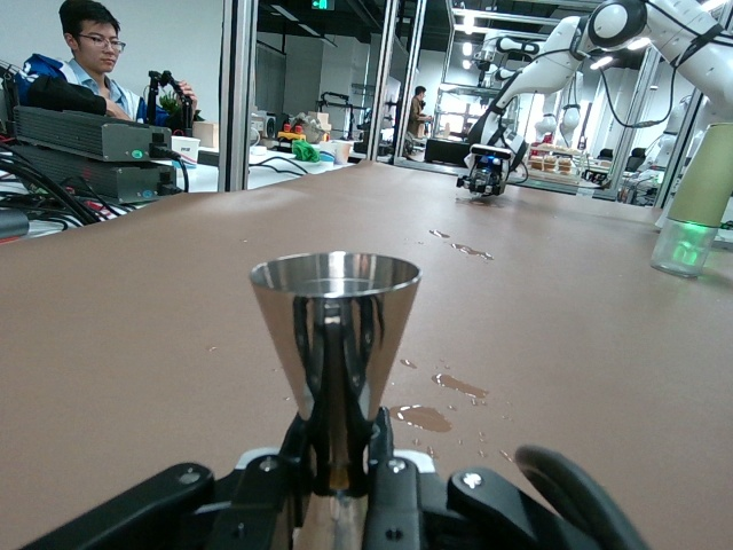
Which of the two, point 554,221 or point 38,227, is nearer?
point 38,227

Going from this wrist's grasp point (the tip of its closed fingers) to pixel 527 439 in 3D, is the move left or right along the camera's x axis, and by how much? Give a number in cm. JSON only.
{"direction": "right", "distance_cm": 10.4}

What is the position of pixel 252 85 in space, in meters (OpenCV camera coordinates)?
(-0.199, -0.329, 0.748)

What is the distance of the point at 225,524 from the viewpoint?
0.088 meters

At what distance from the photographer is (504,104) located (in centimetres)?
126.0

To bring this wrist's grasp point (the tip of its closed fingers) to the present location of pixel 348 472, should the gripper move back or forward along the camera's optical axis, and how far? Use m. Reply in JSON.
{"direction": "back", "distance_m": 0.038}

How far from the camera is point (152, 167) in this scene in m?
0.732

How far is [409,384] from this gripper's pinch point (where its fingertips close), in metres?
0.143

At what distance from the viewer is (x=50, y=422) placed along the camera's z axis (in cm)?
22.5

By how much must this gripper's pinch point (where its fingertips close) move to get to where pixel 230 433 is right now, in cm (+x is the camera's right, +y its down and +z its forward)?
(-6.4, 1.9, 7.0)

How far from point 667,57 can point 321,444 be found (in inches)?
48.60

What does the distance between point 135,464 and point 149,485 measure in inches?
4.71

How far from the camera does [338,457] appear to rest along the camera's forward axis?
0.404ft

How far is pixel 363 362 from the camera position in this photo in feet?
0.352

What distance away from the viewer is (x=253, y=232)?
617mm

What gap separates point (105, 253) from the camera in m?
0.460

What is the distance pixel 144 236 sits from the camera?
53.1 centimetres

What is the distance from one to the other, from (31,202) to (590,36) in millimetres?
1140

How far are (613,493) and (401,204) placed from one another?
32.07 inches

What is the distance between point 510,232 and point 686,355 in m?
0.489

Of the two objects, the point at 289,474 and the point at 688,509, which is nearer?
the point at 289,474

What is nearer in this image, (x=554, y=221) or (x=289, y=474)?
(x=289, y=474)

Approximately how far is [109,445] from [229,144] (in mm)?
637

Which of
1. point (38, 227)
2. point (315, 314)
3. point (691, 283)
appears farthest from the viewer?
point (691, 283)

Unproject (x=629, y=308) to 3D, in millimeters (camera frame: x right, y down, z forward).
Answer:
(307, 34, 523)

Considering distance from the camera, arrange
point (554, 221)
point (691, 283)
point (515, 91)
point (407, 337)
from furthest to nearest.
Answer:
point (515, 91) → point (554, 221) → point (691, 283) → point (407, 337)

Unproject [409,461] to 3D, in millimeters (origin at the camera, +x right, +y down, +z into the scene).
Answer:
(11, 50, 122)
